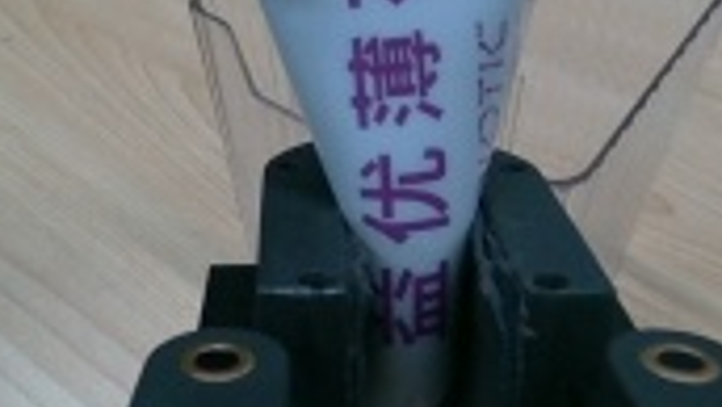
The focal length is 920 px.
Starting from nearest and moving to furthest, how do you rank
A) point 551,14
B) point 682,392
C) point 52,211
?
point 682,392 < point 551,14 < point 52,211

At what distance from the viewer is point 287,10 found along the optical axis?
0.262 ft

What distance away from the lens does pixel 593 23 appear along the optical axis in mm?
262

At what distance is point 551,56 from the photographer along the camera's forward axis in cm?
27.8

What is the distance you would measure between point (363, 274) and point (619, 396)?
0.085 ft

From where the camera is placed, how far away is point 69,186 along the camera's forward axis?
32.8cm

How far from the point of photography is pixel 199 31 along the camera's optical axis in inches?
9.03

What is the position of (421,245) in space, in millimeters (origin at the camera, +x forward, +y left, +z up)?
(87, -6, -4)

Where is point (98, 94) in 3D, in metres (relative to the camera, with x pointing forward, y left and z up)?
(0.360, 0.106, 0.044)

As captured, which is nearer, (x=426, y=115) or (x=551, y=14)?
(x=426, y=115)

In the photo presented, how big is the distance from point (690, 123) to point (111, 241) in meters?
0.216

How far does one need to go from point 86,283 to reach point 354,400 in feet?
0.772

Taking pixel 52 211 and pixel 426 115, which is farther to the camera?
pixel 52 211

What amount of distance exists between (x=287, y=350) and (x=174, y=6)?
35.0 centimetres

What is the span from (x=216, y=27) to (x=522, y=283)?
0.530 ft

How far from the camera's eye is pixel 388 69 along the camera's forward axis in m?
0.080

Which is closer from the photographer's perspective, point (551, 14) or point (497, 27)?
point (497, 27)

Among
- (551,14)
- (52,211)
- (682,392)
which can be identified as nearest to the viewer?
(682,392)

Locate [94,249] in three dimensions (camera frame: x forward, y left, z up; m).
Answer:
(0.309, 0.091, -0.016)

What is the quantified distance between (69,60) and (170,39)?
43 millimetres

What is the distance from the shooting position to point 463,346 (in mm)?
92

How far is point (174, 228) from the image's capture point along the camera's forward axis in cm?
31.5

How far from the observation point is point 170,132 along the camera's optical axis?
34.5 centimetres
